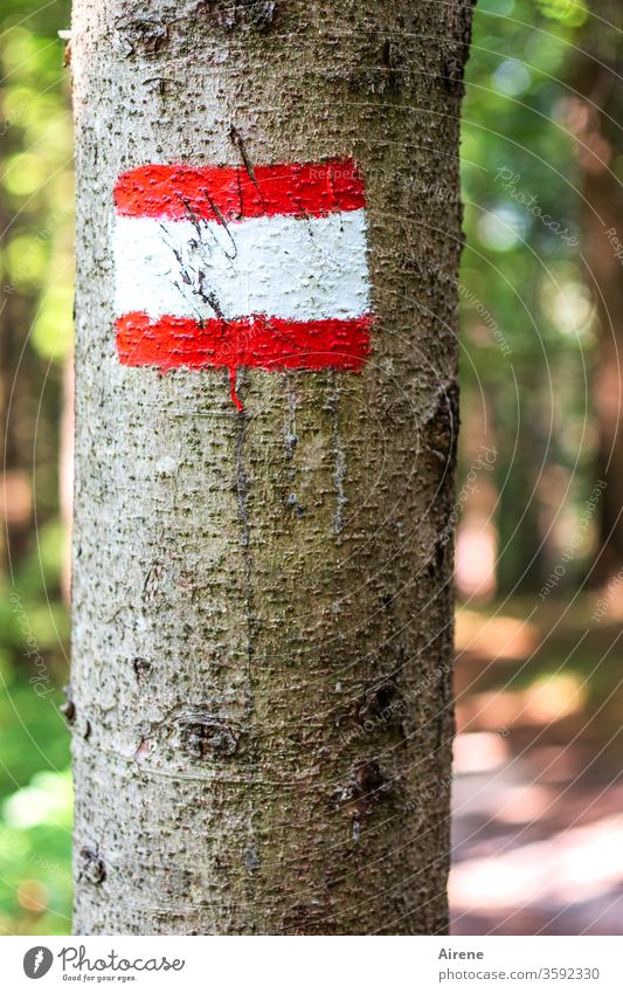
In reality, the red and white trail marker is 14 cm wide.
